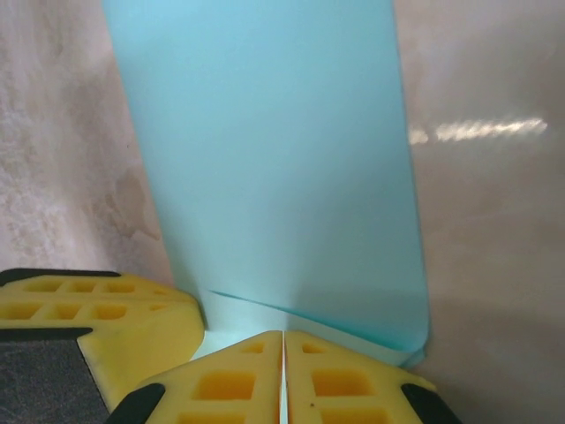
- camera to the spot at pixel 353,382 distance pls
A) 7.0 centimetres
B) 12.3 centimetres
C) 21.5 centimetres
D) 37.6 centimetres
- A
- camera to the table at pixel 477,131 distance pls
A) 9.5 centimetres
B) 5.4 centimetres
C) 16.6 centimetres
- B
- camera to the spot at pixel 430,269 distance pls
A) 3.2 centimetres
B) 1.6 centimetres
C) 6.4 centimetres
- C
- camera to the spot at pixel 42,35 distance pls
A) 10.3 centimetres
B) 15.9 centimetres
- B
